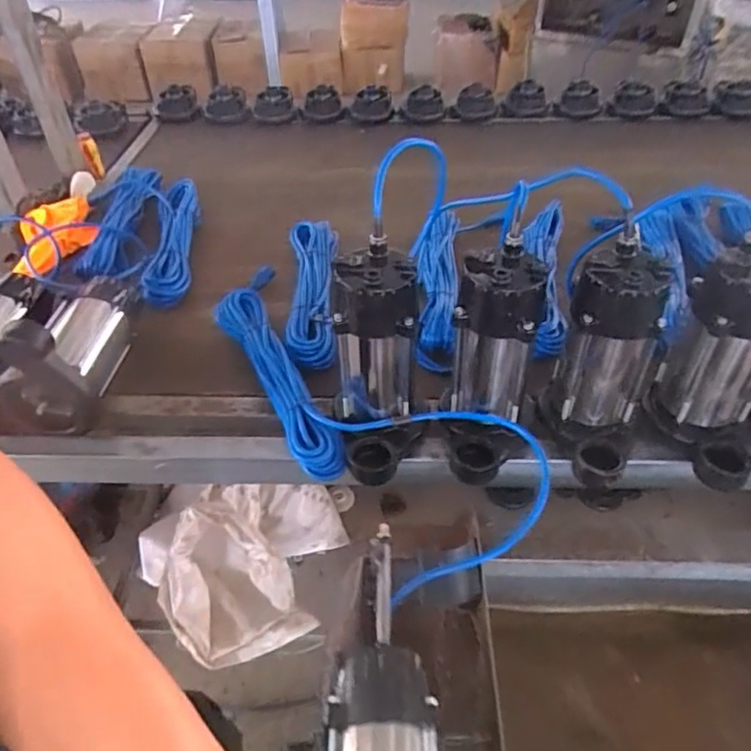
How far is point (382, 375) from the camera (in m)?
0.608
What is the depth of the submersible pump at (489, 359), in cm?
65.8
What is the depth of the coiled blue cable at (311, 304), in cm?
95.6
